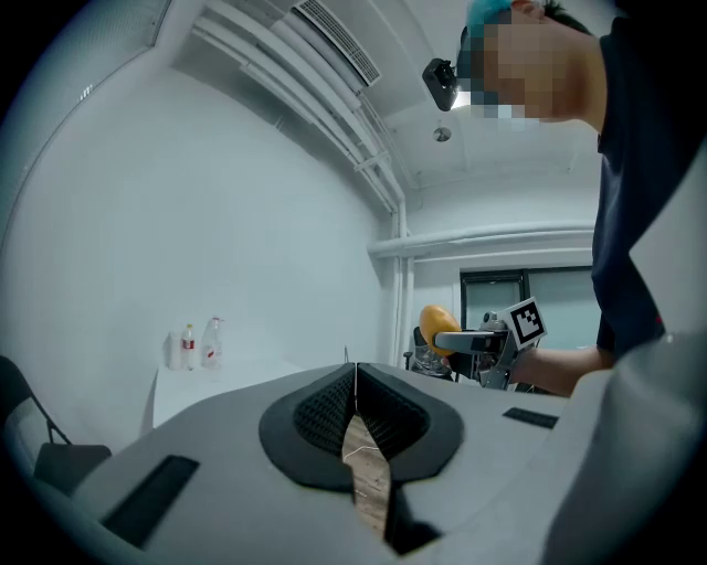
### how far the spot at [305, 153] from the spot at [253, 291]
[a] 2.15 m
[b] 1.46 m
b

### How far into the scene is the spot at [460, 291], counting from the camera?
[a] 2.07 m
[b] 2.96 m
a

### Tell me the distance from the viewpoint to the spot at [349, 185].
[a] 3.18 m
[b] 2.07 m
b

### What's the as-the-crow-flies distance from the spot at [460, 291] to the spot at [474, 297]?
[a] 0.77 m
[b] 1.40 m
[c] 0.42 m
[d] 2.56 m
c

